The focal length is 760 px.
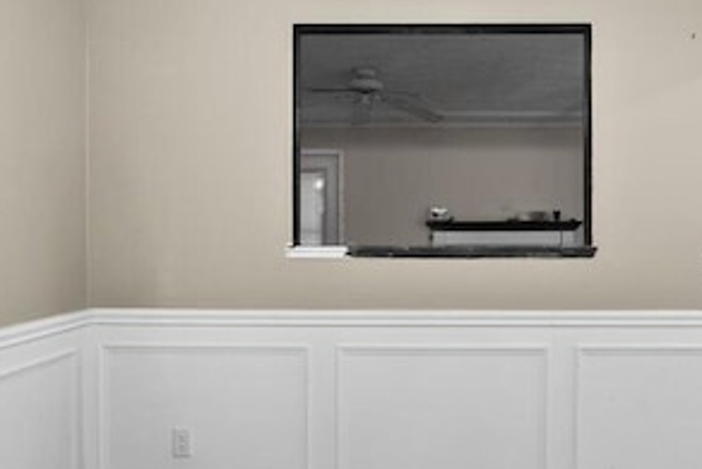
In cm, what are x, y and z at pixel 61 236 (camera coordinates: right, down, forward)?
(-111, 1, 310)

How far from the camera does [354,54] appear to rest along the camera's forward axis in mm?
3274

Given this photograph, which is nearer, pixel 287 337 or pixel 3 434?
pixel 3 434

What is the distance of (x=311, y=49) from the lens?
10.8 ft

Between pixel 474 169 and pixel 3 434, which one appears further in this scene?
pixel 474 169

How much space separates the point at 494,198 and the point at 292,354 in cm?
108

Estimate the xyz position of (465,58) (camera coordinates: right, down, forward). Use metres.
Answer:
(0.49, -0.74, 3.22)

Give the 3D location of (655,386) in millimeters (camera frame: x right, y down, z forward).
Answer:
(1266, 629, 3052)

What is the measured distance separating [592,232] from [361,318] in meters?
1.02

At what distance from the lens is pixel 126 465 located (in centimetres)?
330

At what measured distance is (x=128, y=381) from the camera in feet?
10.8

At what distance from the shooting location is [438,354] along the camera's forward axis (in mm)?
3158

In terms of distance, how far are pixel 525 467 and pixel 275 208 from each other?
59.1 inches

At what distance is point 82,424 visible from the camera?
3.25 m

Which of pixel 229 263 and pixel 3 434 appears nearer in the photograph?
pixel 3 434

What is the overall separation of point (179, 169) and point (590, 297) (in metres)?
1.79

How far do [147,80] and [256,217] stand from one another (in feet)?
2.37

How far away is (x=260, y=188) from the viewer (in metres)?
3.24

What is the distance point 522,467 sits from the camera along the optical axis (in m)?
3.11

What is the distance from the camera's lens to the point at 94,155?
331 cm

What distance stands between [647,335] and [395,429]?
3.67ft
